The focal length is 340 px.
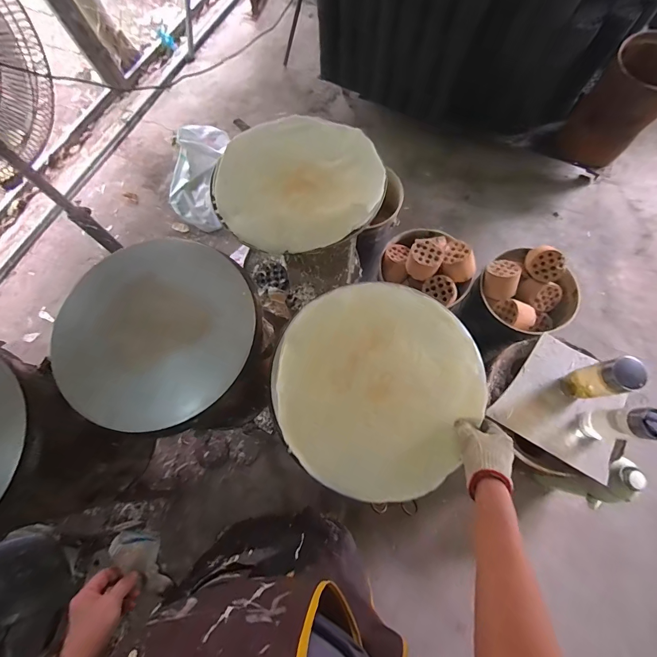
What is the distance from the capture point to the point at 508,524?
1.389 ft

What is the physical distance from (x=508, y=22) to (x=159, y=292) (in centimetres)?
166.8

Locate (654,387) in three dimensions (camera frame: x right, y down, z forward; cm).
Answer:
(142.7, 25.9, 149.7)

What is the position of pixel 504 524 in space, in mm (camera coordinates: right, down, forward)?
(218, 244, 425)

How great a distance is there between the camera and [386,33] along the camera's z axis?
1.516 m

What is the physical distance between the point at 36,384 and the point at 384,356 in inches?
26.90

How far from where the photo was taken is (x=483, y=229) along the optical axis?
1.750m

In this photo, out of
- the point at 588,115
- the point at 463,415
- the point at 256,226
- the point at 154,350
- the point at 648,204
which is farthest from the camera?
the point at 648,204

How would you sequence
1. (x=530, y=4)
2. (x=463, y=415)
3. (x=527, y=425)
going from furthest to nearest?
1. (x=530, y=4)
2. (x=527, y=425)
3. (x=463, y=415)

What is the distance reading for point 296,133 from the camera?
0.828 m

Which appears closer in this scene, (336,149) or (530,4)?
(336,149)

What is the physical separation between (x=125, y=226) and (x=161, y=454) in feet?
3.863

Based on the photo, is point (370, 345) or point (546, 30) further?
point (546, 30)

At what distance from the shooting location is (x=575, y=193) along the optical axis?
1707mm

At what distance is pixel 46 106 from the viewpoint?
2.412 feet

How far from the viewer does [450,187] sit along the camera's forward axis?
5.542 feet

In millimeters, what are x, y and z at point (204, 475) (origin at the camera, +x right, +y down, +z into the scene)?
(-501, 592, 1380)

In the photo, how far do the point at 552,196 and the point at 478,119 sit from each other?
58.4cm

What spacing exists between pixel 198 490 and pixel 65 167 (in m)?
1.890

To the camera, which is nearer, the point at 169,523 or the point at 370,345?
the point at 370,345

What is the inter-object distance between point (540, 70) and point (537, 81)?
0.041 meters

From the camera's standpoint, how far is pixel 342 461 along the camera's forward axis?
1.916ft

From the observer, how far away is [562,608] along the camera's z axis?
4.333ft
